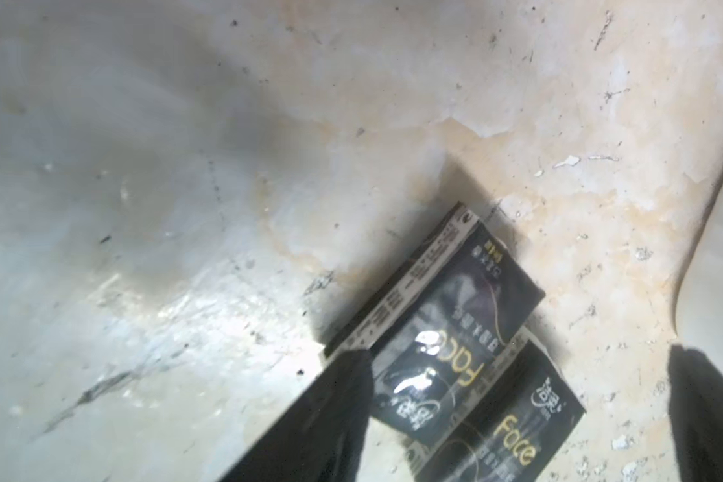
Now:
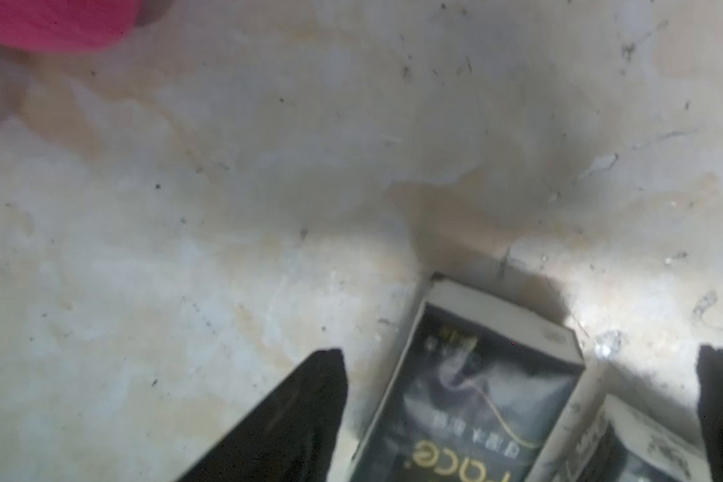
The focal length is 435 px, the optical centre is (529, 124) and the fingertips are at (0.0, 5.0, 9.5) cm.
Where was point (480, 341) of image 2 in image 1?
[502, 259]
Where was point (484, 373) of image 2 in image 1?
[499, 284]
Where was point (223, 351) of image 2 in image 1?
[218, 222]
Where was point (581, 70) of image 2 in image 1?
[584, 96]
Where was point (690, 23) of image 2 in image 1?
[638, 95]
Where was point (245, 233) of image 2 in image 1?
[306, 109]
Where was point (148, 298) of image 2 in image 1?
[153, 138]
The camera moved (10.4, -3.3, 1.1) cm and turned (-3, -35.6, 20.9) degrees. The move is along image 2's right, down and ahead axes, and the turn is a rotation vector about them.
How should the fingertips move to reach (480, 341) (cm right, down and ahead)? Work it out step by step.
Same point in image 1: (502, 259)
Lens distortion: small
Without the rotation = (502, 259) rotated by (3, 35.6, -20.9) degrees = (854, 204)
Parallax in x = 854 - 480 = 374 px
Pixels from centre = 854 - 529 = 325 px
Depth = (focal length × move right - pixels from centre × move ahead) / parallax = (435 × 10.4 - 325 × 1.1) / 374 = (4524 - 357.5) / 374 = 4166.5 / 374 = 11.1 cm
Right of the camera ≈ -1.2 cm
Down from the camera ≈ 5.2 cm
From the fingertips = (right, down, depth) - fingertips = (-1.2, 5.2, 11.1) - (0.0, 5.0, 9.5) = (-1.2, 0.2, 1.6) cm
Between the fingers? maybe
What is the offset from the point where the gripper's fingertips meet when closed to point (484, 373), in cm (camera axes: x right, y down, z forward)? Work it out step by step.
Same point in image 1: (499, 284)
Lens distortion: small
Without the rotation = (499, 284) rotated by (3, 35.6, -20.9) degrees = (862, 234)
Parallax in x = 862 - 484 = 378 px
Pixels from centre = 862 - 529 = 333 px
Depth = (focal length × move right - pixels from centre × move ahead) / parallax = (435 × 10.4 - 333 × 1.1) / 378 = (4524 - 366.3) / 378 = 4157.7 / 378 = 11.0 cm
Right of the camera ≈ -1.1 cm
Down from the camera ≈ 5.9 cm
From the fingertips = (right, down, depth) - fingertips = (-1.1, 5.9, 11.0) - (0.0, 5.0, 9.5) = (-1.1, 0.9, 1.5) cm
Between the fingers? maybe
